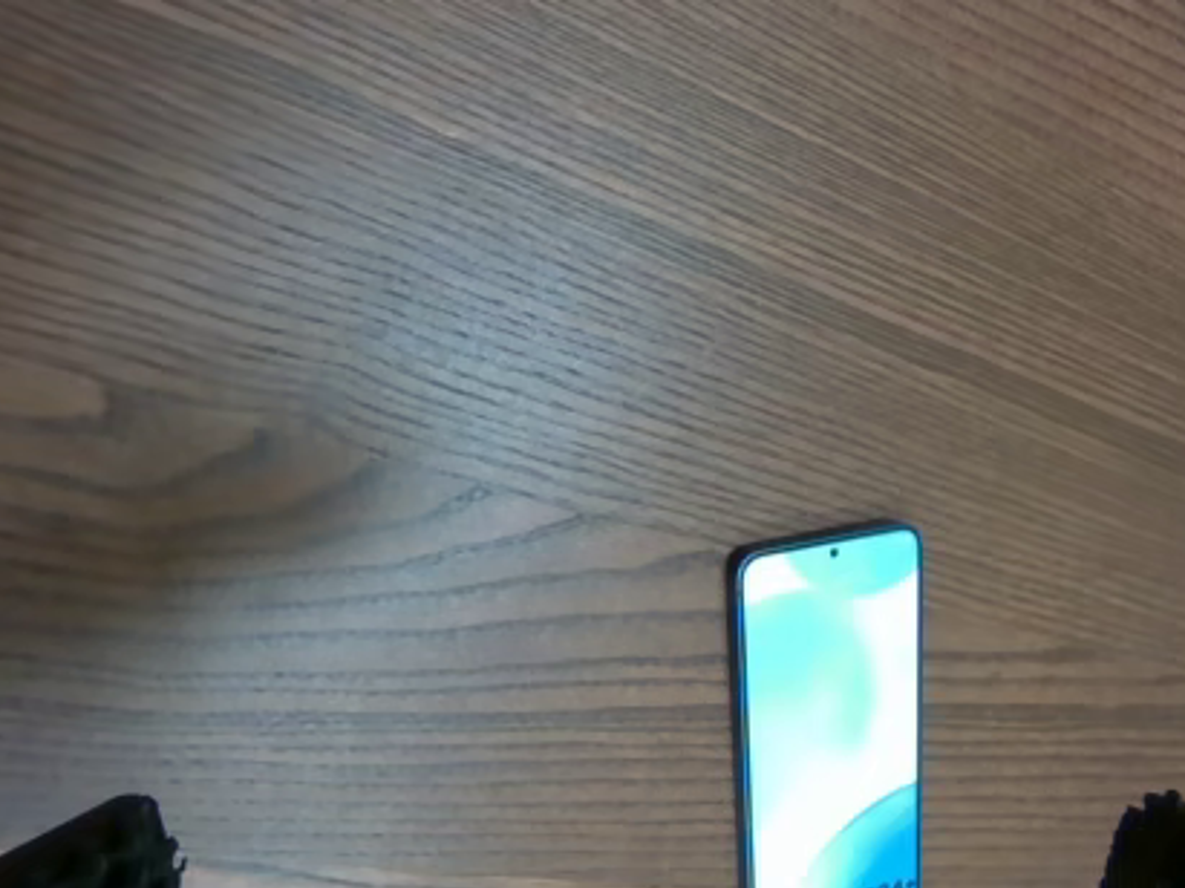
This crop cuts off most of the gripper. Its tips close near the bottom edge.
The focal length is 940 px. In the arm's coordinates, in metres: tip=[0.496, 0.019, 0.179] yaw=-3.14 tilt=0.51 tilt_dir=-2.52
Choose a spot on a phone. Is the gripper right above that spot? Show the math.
Phone: pixel (826, 586)
Spot straight below the gripper: (346, 537)
Offset right in the image ≈ 0.155 m
Offset up in the image ≈ -0.024 m
Image right, in the arm's axes = (cos(yaw), sin(yaw)) = (cos(-3.14), sin(-3.14)) = (-1.000, -0.002)
Image up, in the arm's axes = (-sin(yaw), cos(yaw)) = (0.002, -1.000)
Move = offset right · image right + offset up · image up = 0.155 · (-1.000, -0.002) + (-0.024) · (0.002, -1.000) = (-0.155, 0.024) m
New position = tip + move = (0.496, 0.019) + (-0.155, 0.024) = (0.341, 0.043) m
Length of the move = √((-0.155)² + 0.024²) = 0.157 m
Lined up (within 0.02 m)? 0.157 ≥ 0.02, so no
